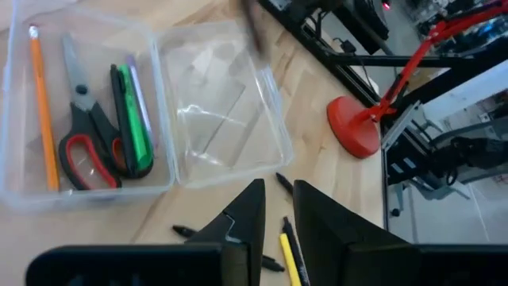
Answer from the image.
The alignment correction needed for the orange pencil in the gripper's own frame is 20.5 cm left and 0.5 cm up.
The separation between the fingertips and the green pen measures 22.6 cm.
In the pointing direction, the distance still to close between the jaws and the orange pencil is 13.2 cm.
